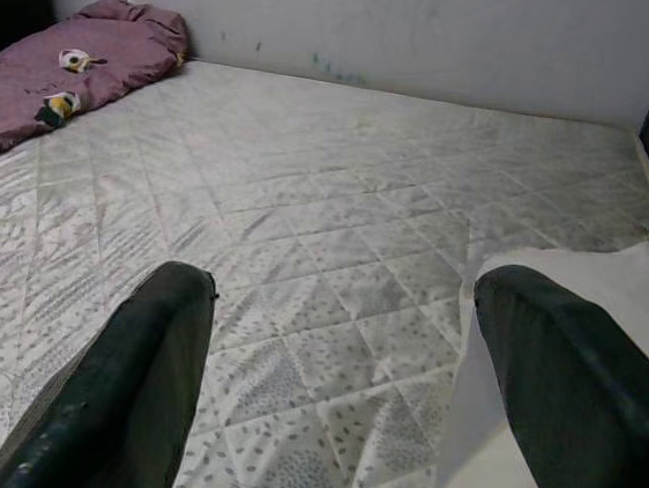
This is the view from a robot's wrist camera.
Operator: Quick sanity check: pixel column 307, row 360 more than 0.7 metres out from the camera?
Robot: no
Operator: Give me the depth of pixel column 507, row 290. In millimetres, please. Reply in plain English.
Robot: In this image, the depth of pixel column 507, row 290 is roughly 91 millimetres.
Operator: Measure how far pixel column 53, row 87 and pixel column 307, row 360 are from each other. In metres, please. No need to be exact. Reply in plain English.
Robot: Pixel column 53, row 87 and pixel column 307, row 360 are 1.05 metres apart.
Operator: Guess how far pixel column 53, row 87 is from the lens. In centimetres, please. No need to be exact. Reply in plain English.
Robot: Pixel column 53, row 87 lies at roughly 117 centimetres from the camera.
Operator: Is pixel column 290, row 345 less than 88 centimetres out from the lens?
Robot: yes
